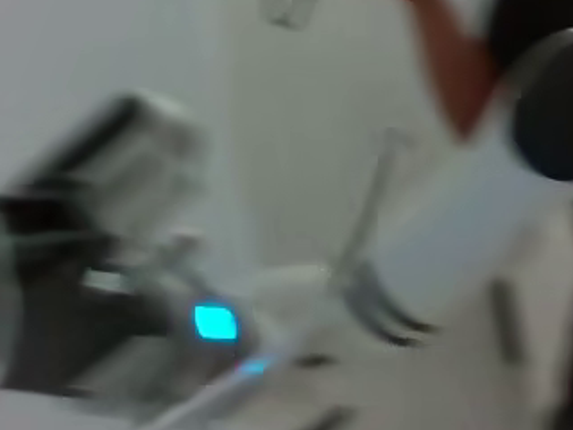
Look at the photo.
the spot at pixel [518, 335] vs the spot at pixel [188, 13], which is further away Answer: The spot at pixel [518, 335].
How distant is the spot at pixel [518, 335] from the spot at pixel [290, 154]? Round it. Answer: About 47 cm.
What is the distance between the spot at pixel [280, 190] and the spot at pixel [516, 330], measured point to point? Round it. Answer: About 44 cm.
Please give distance of the spot at pixel [188, 13] from the spot at pixel [278, 156]. Round it. Answer: About 98 cm.
What depth does the camera see the spot at pixel [305, 88] at? Round it. Answer: About 179 cm.
Depth estimate for the spot at pixel [516, 330], please. Round it. Answer: About 178 cm.
